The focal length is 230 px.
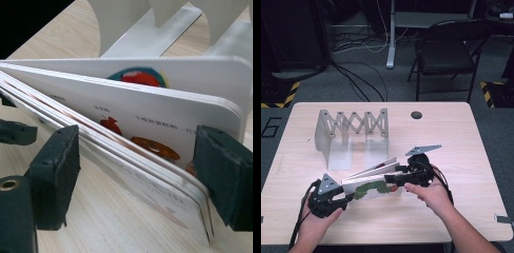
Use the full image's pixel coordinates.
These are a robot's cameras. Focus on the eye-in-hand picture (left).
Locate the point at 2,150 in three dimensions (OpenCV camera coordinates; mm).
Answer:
(-172, 33, 309)

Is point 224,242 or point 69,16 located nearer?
point 224,242

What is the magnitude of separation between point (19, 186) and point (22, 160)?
9.68 inches

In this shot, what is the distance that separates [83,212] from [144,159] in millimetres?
142

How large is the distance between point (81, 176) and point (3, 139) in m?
0.09

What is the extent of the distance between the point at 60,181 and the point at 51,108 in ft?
0.28

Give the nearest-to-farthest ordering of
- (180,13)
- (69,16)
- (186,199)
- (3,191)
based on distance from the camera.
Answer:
(3,191)
(186,199)
(180,13)
(69,16)

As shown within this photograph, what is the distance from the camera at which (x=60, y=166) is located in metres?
0.07

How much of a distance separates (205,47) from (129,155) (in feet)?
0.72

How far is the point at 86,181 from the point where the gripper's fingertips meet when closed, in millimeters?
145

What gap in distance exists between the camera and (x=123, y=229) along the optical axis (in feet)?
0.66

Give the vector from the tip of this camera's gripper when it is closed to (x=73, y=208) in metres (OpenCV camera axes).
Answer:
(-0.058, 0.076, 0.116)

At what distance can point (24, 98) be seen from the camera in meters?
0.16

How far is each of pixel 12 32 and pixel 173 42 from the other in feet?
1.30

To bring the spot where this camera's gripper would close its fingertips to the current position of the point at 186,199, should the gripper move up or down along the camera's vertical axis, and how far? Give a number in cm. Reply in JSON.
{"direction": "down", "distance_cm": 2.1}

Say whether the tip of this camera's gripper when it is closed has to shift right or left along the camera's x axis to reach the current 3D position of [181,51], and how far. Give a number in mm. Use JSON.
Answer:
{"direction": "right", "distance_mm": 65}

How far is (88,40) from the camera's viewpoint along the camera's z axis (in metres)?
0.38

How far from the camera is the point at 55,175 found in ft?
0.22

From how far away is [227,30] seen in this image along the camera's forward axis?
0.28m

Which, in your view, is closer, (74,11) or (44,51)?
(44,51)

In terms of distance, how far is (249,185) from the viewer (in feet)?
0.23

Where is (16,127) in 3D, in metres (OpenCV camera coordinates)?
(-0.094, 0.000, 0.191)

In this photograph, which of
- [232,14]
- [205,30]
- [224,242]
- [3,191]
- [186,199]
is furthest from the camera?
[205,30]

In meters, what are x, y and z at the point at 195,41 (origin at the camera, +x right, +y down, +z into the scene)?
(0.086, -0.107, 0.291)

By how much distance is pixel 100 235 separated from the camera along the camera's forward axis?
0.675ft

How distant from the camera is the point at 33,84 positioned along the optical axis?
7.10 inches
